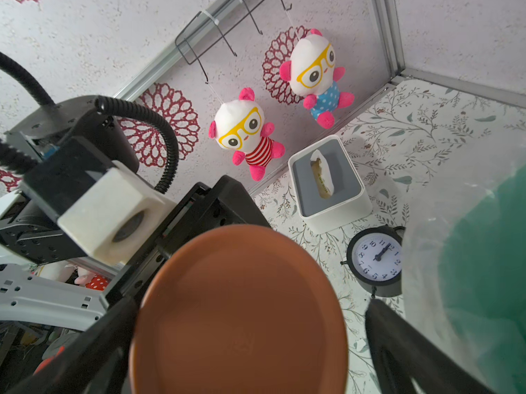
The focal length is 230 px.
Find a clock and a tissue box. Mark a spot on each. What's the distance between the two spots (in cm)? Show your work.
Clock: pixel (374, 248), depth ≈ 36.5 cm
Tissue box: pixel (325, 214), depth ≈ 42.6 cm
Difference across the image ≈ 7.0 cm
Depth difference = 42.6 - 36.5 = 6.1 cm
Total distance = √(difference across the image² + depth difference²) = √(7.0² + 6.1²) = 9.3 cm
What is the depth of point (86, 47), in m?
0.47
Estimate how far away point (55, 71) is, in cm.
47.2
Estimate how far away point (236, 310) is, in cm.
8.7
